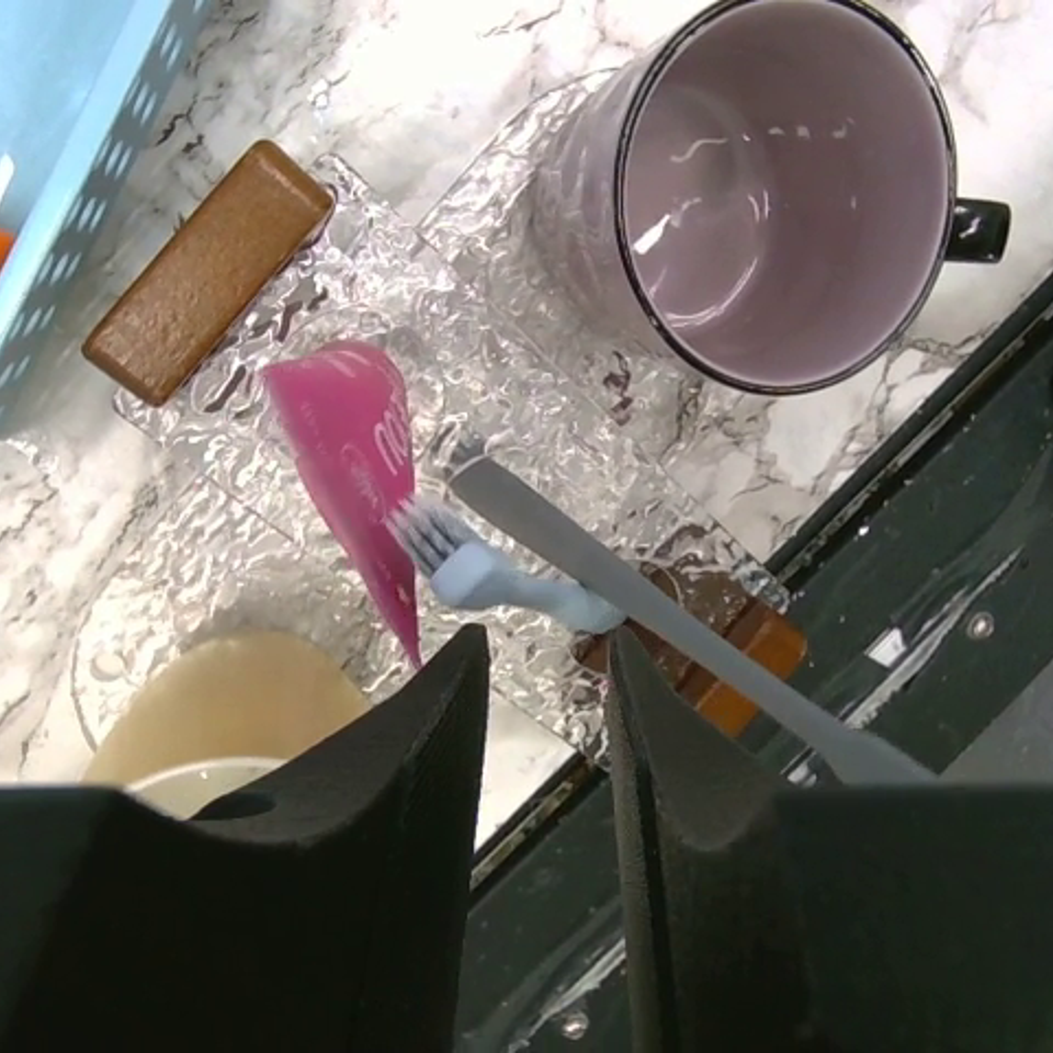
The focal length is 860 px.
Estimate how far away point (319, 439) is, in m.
0.113
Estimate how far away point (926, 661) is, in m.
0.362
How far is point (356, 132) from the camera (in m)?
0.247
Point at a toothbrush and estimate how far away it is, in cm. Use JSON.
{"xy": [470, 571], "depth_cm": 11.8}
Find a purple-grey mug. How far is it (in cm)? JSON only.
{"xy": [746, 207], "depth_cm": 27.5}
